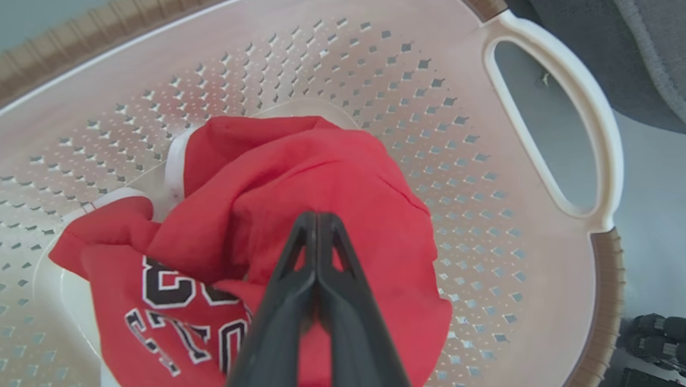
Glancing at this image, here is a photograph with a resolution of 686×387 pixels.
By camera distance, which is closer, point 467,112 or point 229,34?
point 229,34

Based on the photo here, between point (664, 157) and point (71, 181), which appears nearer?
point (71, 181)

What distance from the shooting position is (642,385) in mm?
300

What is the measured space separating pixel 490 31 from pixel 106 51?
0.555 feet

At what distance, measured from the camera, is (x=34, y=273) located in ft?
0.643

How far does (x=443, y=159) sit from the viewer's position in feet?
0.800

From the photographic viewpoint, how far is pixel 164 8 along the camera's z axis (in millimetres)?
136

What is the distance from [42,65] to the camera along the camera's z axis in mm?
118

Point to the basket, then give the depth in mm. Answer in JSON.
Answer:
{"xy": [322, 49], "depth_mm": 230}

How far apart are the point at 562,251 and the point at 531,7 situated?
0.735 feet

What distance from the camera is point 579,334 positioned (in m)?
0.179

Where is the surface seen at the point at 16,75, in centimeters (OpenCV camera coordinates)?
(-10.8, -4.0, 11.3)

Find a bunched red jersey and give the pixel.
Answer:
[300, 164]

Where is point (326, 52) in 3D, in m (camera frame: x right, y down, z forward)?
(-0.010, -0.088, 0.233)

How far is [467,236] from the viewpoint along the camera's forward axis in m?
0.254

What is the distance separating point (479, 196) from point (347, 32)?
0.419 ft

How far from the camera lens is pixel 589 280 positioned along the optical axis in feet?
0.618

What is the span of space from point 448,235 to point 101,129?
8.79 inches
